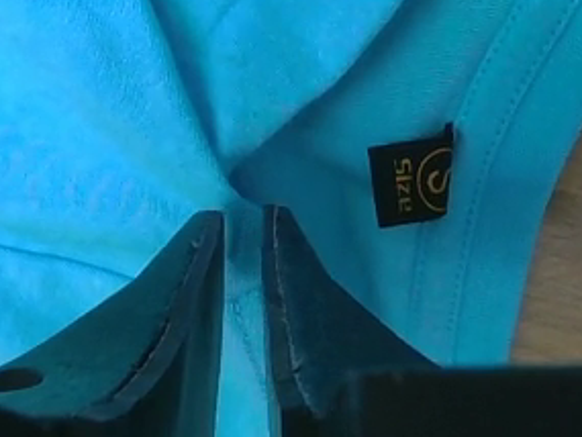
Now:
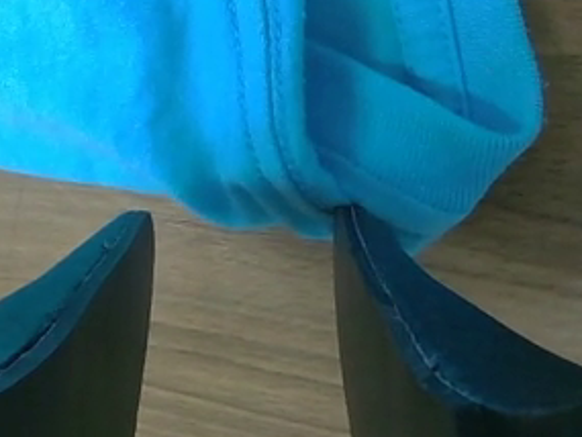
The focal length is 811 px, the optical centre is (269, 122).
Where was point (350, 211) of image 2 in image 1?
on the gripper
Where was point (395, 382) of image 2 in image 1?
on the gripper
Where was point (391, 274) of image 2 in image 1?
on the gripper
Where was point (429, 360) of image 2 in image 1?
on the gripper
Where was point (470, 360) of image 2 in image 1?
on the gripper
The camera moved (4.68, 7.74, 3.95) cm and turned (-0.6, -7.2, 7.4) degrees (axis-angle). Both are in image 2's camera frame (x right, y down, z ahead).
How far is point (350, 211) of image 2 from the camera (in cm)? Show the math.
Match in image 1: it moves with the camera, so can't triangulate
Estimated depth ≈ 13.9 cm
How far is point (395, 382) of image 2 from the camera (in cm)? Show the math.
Match in image 1: it moves with the camera, so can't triangulate
Estimated depth ≈ 7.6 cm
